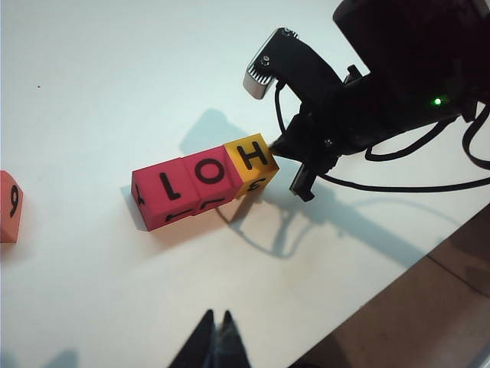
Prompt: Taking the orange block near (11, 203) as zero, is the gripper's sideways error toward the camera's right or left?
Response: right

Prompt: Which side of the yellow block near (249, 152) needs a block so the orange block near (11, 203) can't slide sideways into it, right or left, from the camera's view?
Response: left

